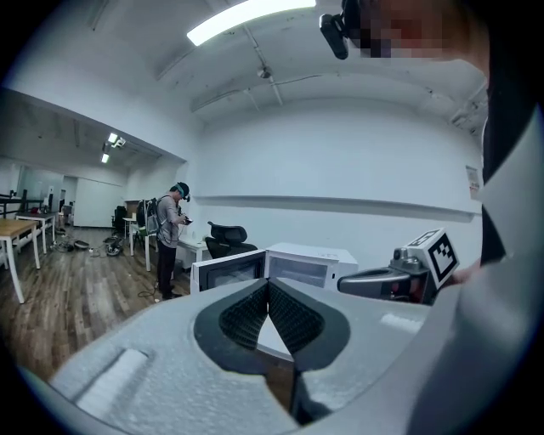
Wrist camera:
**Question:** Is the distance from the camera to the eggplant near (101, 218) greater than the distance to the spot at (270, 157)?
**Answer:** not in the image

**Question:** depth from camera for the black chair near (227, 234)
Report lengths in m. No need to be exact.
**Answer:** roughly 1.0 meters

**Question:** Range to the spot at (279, 206), in m? No need to be exact.
**Answer:** roughly 1.8 meters

**Question:** Point to a person.
**Answer:** (169, 238)

